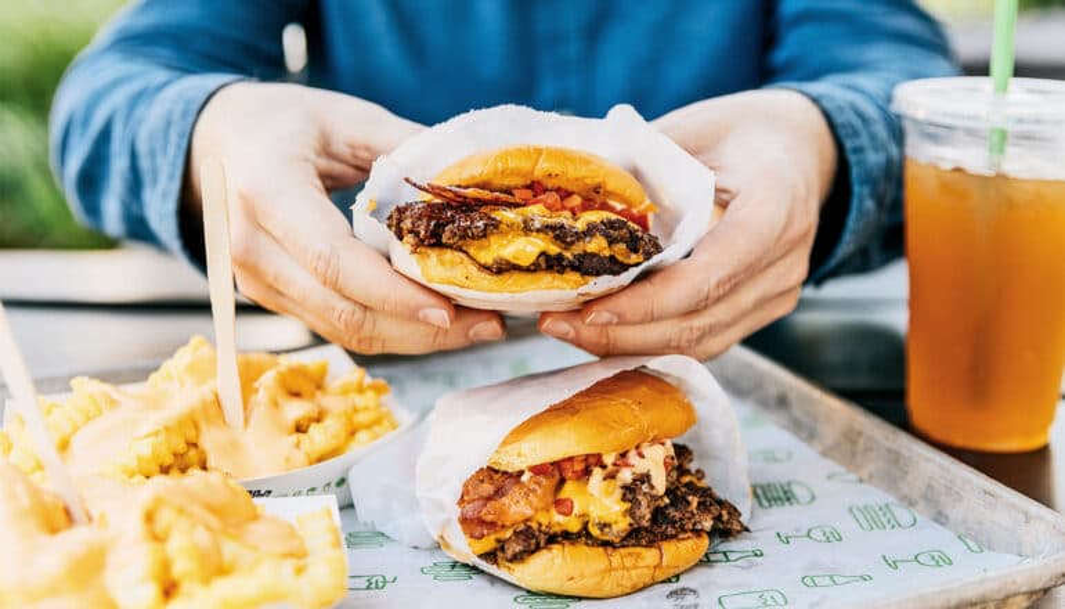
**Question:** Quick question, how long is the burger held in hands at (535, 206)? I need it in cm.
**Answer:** 13.2

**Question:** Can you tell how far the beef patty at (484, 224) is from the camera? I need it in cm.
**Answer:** 55.8

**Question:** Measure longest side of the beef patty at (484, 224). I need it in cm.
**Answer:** 9.7

